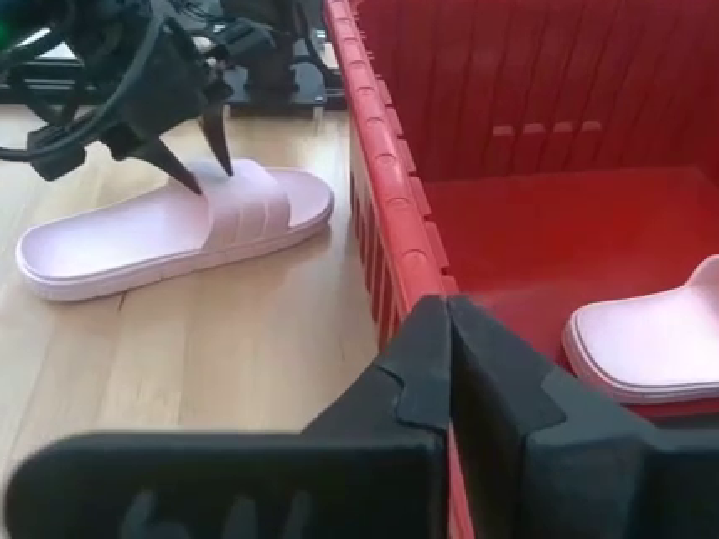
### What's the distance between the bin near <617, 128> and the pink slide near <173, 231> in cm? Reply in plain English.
Straight-line distance, the bin near <617, 128> to the pink slide near <173, 231>: 44.7 cm.

